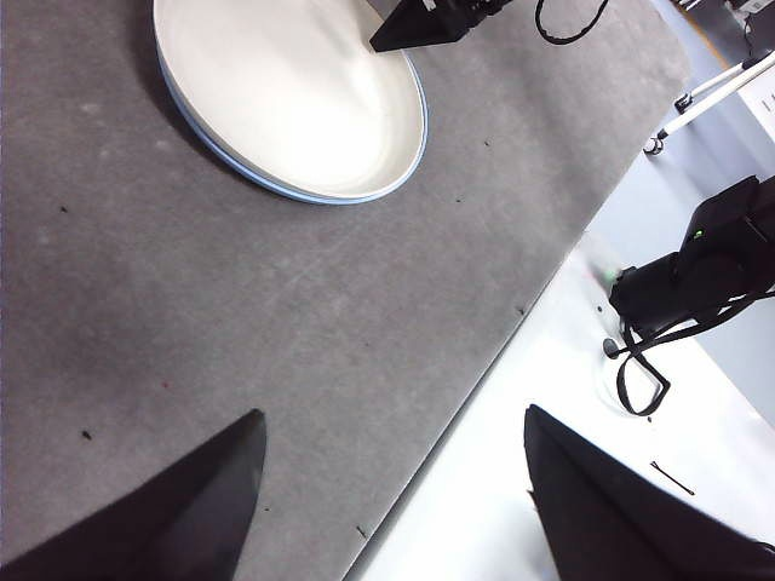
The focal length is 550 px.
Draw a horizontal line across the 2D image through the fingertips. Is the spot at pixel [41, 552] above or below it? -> The spot at pixel [41, 552] appears below the fingertips in the 2D image.
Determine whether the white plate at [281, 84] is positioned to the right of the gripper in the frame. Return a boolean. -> False
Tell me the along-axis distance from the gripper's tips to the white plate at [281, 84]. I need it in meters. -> Roughly 0.323 meters ahead of the tips.
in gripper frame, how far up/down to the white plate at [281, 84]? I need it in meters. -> Go 0.072 meters up.
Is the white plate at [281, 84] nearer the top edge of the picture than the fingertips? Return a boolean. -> True.
